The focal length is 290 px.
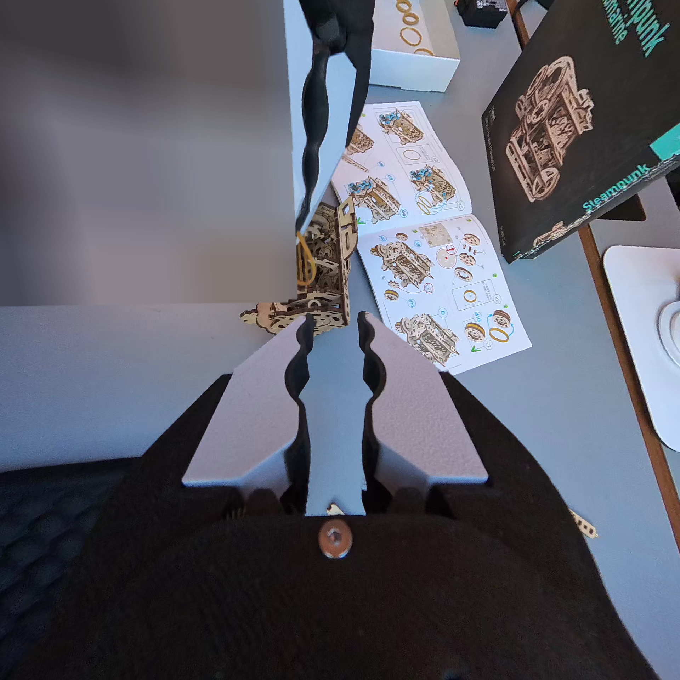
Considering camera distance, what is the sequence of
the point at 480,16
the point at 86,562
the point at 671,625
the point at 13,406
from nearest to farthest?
the point at 86,562
the point at 13,406
the point at 671,625
the point at 480,16

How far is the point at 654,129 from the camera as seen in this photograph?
17.4cm

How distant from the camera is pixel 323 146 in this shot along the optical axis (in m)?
0.154

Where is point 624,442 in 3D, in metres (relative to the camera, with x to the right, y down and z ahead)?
(0.275, 0.099, 0.276)

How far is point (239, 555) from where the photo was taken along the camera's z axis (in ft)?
0.158

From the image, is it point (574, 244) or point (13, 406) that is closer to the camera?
point (13, 406)

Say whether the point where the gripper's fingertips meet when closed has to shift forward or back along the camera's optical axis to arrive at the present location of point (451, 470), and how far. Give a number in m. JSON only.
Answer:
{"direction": "back", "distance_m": 0.088}

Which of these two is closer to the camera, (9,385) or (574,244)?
(9,385)

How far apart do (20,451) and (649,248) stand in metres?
0.627

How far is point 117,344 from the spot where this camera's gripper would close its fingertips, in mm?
174

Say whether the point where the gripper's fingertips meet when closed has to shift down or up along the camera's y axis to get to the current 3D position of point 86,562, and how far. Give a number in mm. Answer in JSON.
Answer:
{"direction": "down", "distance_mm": 53}

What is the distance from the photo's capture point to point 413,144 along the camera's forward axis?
1.027 feet

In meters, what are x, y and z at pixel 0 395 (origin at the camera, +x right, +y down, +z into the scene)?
(-0.226, 0.037, 0.190)

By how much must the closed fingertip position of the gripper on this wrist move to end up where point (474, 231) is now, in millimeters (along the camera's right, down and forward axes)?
(141, -99, 142)

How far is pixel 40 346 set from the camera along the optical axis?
0.660 ft

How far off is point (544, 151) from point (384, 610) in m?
0.342

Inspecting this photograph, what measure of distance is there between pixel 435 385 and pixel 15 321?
0.932ft

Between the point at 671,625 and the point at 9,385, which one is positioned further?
the point at 671,625

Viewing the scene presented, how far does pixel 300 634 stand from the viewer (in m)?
0.040

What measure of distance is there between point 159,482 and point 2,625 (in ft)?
0.670

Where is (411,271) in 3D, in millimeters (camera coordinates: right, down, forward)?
(67, -64, 269)

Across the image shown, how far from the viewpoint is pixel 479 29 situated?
1.270 ft

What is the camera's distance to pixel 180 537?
0.054m

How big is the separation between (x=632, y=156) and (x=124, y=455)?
1.284ft

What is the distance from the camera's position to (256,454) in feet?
0.225

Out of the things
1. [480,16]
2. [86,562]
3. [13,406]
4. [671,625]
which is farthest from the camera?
[480,16]
